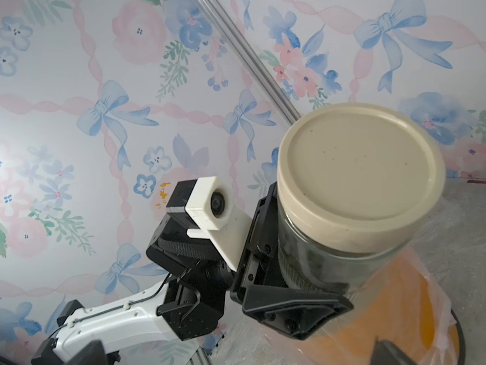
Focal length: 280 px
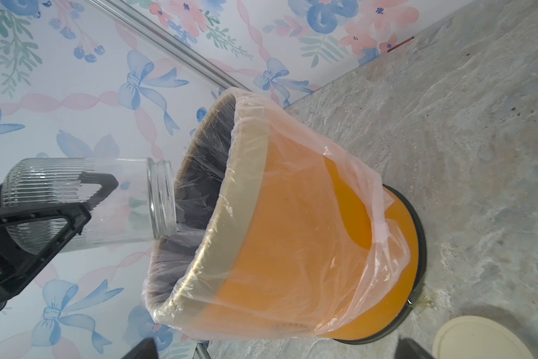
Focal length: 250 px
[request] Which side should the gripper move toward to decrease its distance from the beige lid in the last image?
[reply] right
